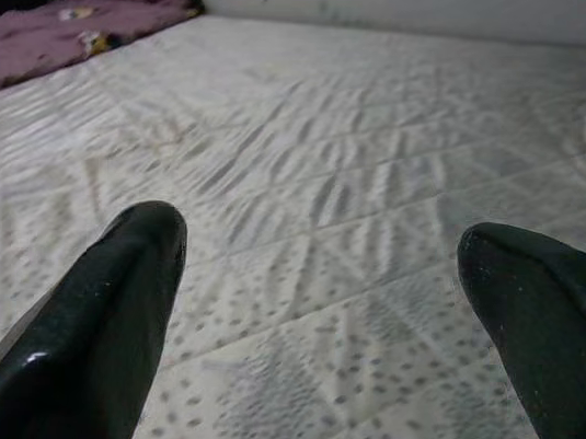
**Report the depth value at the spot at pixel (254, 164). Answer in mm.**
Roughly 605 mm.

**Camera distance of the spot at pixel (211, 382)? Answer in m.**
0.329 m from the camera.

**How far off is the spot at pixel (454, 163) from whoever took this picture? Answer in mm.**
Approximately 627 mm.

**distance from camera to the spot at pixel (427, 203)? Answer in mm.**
536 mm from the camera.

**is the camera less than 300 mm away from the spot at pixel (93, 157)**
no

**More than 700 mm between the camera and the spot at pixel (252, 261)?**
no

